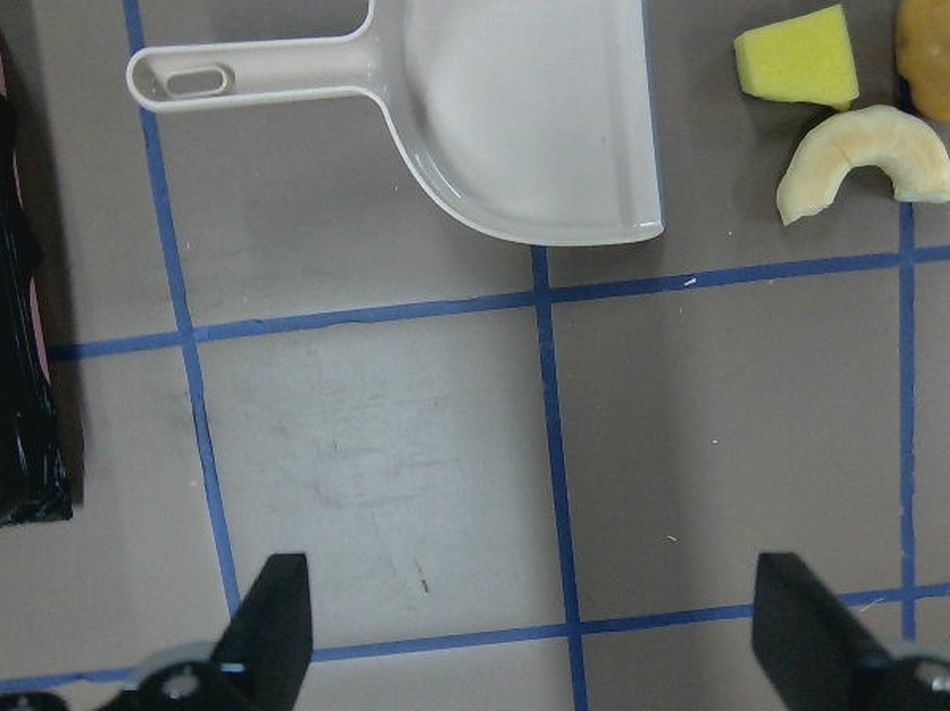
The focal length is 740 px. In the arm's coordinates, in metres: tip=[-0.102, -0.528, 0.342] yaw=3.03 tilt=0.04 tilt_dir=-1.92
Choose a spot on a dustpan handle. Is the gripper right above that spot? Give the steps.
Dustpan handle: pixel (183, 78)
Where the gripper would land: (504, 354)
Offset right in the picture ≈ -0.167 m
Offset up in the picture ≈ 0.158 m
Picture right, in the arm's axes = (cos(yaw), sin(yaw)) = (cos(3.03), sin(3.03)) = (-0.994, 0.111)
Picture up, in the arm's axes = (-sin(yaw), cos(yaw)) = (-0.111, -0.994)
Move = offset right · picture right + offset up · picture up = -0.167 · (-0.994, 0.111) + 0.158 · (-0.111, -0.994) = (0.148, -0.176) m
New position = tip + move = (-0.102, -0.528) + (0.148, -0.176) = (0.046, -0.704) m
Length of the move = √(0.148² + (-0.176)²) = 0.230 m
Lined up (within 0.02 m)? 0.230 ≥ 0.02, so no
